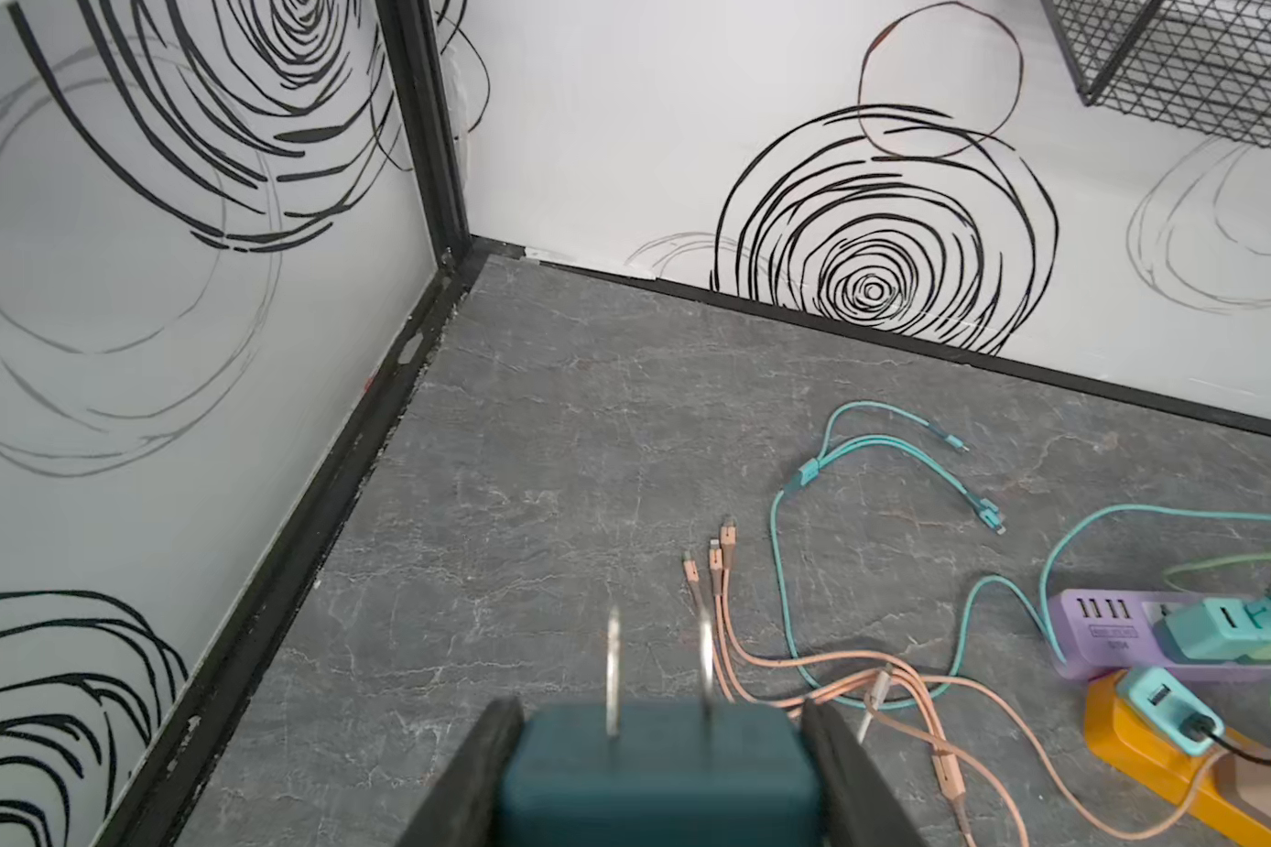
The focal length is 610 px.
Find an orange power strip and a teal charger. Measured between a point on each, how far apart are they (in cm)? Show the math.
Orange power strip: pixel (1118, 737), depth ≈ 38.4 cm
Teal charger: pixel (672, 817), depth ≈ 7.2 cm
Difference across the image ≈ 32.7 cm
Depth difference = 38.4 − 7.2 = 31.2 cm
Total distance = √(difference across the image² + depth difference²) = √(32.7² + 31.2²) = 45.2 cm
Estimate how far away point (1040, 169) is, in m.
0.509
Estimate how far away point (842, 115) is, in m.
0.512
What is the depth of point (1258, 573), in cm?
49.7
